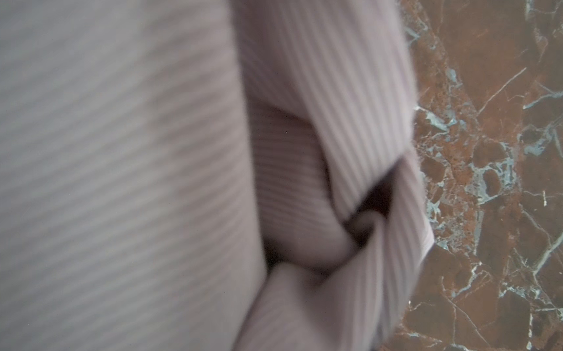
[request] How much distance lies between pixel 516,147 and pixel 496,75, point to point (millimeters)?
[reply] 54 mm
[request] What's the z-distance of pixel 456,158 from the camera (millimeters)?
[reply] 148 mm
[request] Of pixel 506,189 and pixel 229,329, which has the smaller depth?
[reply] pixel 229,329
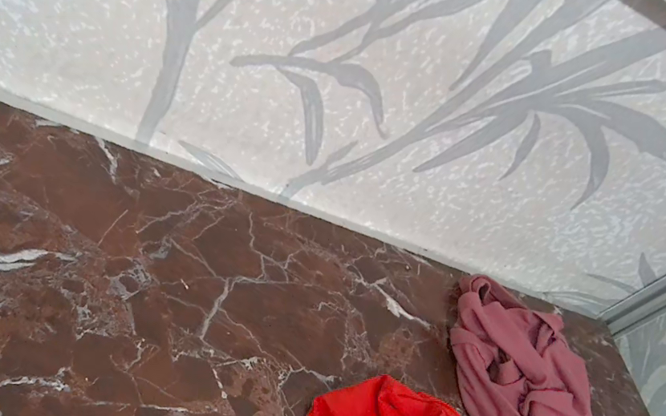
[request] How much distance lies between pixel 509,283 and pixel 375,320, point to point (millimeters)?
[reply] 346 mm
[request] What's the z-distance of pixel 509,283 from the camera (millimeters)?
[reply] 931 mm
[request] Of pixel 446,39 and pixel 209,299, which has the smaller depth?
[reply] pixel 209,299
